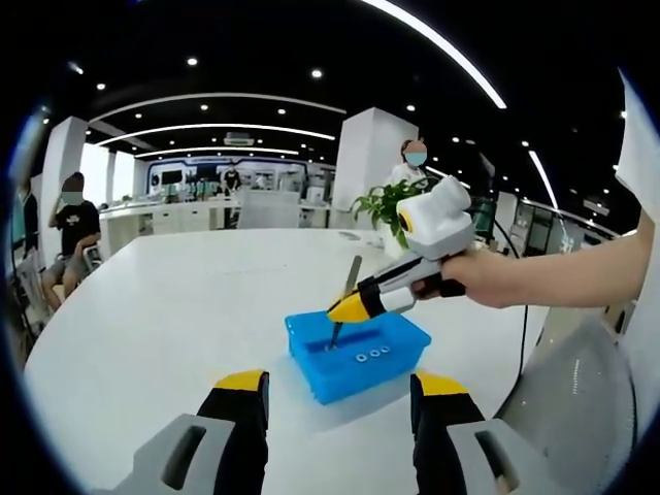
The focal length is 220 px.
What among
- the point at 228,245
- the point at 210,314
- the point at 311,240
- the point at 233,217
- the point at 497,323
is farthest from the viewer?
the point at 233,217

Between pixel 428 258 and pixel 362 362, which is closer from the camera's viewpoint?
pixel 428 258

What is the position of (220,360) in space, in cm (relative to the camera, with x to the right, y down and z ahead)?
(-16.4, 12.5, 24.4)

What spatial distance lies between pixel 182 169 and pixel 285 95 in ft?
9.954

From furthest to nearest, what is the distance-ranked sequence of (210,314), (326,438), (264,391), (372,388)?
(210,314) > (372,388) > (326,438) > (264,391)

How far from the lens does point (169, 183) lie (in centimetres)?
354.1

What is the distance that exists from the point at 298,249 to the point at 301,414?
65.7 centimetres

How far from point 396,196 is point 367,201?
0.428ft

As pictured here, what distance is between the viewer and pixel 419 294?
8.41 inches

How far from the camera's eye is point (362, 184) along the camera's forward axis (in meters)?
2.930

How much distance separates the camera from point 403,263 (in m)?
0.252

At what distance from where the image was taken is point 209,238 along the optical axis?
2.611 feet

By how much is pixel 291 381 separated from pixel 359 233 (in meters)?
1.063

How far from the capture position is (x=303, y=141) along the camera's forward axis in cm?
445.7

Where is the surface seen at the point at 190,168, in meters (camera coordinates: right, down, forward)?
(-3.530, -2.336, 3.791)

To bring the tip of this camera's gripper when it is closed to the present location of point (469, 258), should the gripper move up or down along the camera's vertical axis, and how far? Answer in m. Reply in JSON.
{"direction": "up", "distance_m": 0.069}

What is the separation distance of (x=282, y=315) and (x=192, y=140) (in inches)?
221.52

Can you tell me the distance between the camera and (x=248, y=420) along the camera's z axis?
62 millimetres

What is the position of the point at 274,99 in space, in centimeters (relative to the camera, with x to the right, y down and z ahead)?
(-114.4, -291.5, 278.8)

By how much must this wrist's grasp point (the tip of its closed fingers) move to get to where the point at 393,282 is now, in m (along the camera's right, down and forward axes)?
(0.050, -0.044, 0.102)

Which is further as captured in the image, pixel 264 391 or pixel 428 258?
pixel 428 258

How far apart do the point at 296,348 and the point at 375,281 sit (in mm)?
124

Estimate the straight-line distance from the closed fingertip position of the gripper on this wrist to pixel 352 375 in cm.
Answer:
10.4

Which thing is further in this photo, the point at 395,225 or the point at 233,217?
the point at 233,217

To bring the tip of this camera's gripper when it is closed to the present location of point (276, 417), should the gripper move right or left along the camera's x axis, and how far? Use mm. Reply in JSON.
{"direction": "left", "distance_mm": 72}

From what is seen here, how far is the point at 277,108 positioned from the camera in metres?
3.184

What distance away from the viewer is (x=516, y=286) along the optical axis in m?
0.162
